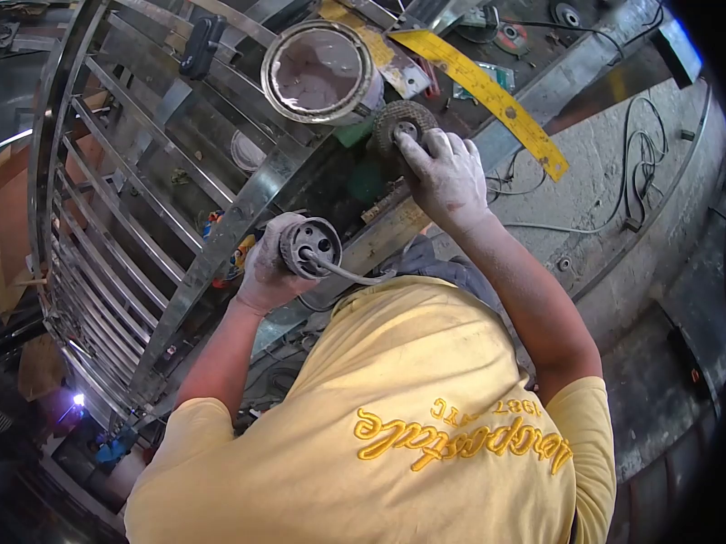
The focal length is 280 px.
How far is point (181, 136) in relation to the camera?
1059 millimetres

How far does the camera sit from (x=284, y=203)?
1.661 feet

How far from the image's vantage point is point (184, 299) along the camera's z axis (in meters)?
0.52

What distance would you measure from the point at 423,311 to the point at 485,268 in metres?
0.09

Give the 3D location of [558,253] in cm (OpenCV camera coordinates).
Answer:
(97.1, -7.8, 112.7)

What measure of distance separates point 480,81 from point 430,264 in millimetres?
312

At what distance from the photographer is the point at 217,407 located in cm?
26.6

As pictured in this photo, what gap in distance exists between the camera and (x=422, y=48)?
0.870ft

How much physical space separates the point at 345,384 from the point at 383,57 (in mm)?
365

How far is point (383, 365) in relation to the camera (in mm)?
243

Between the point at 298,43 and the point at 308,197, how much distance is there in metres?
0.30

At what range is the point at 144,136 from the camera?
1.378ft

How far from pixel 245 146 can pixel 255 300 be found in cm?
30.9

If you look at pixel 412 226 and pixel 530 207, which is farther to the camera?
pixel 530 207

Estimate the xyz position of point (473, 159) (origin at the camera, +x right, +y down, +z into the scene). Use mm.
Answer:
(134, -130, 294)

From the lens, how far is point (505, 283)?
0.968 feet

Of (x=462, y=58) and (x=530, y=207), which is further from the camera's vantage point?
(x=530, y=207)

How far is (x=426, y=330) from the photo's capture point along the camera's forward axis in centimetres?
27.6

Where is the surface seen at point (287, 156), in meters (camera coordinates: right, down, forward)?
(-0.104, -0.165, 0.365)

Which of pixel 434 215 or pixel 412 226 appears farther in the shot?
pixel 412 226

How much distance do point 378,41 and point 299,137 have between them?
6.81 inches
